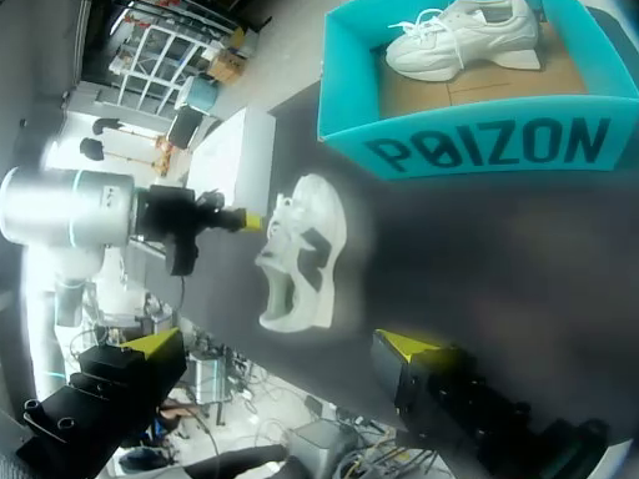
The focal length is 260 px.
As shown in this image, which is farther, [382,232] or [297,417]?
[297,417]

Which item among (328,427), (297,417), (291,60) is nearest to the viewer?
(328,427)

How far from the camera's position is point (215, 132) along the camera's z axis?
72.5cm

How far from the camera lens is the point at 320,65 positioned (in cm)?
173.6

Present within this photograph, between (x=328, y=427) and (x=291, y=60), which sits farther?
(x=291, y=60)

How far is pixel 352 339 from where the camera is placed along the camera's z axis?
1.389ft

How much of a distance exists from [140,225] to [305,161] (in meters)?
0.389

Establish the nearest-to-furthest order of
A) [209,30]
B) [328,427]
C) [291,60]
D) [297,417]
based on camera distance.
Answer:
[328,427], [297,417], [291,60], [209,30]

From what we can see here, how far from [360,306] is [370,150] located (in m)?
0.247

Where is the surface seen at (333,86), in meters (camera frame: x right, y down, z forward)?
(0.028, -0.225, 0.343)

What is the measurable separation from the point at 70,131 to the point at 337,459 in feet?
18.260

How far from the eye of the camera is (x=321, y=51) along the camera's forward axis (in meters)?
1.751

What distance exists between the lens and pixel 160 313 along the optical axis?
9.826ft

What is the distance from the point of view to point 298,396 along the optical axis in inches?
57.33

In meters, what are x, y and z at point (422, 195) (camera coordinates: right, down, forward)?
(0.159, -0.066, 0.378)

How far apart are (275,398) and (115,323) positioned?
2729mm

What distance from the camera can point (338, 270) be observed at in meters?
0.467

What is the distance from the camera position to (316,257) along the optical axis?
0.439 m

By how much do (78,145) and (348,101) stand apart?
500.1 cm

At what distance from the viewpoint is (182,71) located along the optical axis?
3.134m

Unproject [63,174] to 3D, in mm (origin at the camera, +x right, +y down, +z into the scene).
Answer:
(-291, -77, 187)

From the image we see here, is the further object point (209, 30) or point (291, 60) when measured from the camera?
point (209, 30)

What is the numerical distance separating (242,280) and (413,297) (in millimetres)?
464
